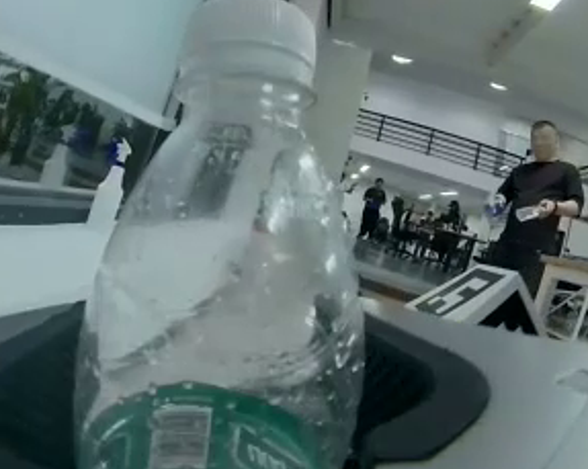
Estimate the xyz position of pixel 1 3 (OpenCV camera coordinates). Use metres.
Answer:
(-0.571, -0.445, 0.314)

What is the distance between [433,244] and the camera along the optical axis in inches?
255.74

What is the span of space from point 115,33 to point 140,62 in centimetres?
17.2

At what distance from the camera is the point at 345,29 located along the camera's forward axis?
10.221 feet

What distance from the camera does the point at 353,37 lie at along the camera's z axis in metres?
3.141

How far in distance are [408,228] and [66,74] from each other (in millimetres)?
6254

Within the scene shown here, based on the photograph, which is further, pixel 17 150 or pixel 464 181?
pixel 464 181

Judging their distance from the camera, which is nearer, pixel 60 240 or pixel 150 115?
pixel 60 240

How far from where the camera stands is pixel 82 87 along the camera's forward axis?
0.662m

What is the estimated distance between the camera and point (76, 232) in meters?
0.714

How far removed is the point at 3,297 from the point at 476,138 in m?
9.349

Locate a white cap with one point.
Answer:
[253, 31]

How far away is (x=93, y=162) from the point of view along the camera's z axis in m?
0.907

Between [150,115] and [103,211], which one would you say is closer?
[103,211]

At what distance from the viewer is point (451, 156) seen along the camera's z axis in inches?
310.65

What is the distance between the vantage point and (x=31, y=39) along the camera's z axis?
1.420 ft

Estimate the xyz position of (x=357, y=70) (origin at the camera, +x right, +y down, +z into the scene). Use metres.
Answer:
(0.487, -1.092, 1.971)

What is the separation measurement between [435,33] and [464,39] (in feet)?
1.088
